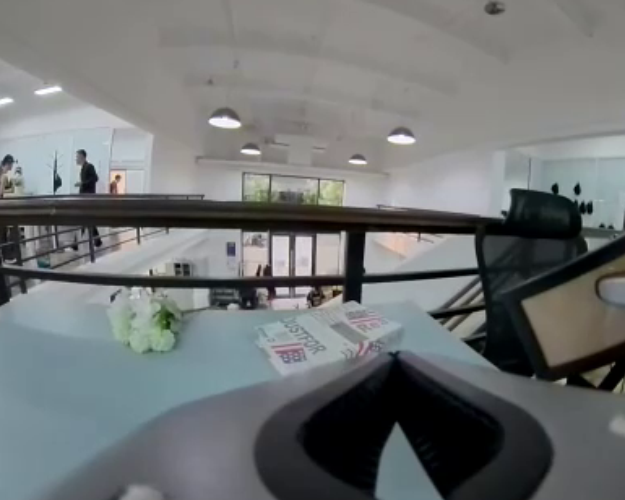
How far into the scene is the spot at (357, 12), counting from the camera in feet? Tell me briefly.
7.9 ft or so.
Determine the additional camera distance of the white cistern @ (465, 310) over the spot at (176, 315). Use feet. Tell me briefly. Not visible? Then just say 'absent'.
absent
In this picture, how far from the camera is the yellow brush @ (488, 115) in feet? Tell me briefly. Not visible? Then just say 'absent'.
absent
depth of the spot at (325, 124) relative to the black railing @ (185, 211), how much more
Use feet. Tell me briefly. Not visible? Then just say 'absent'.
By about 16.0 ft.
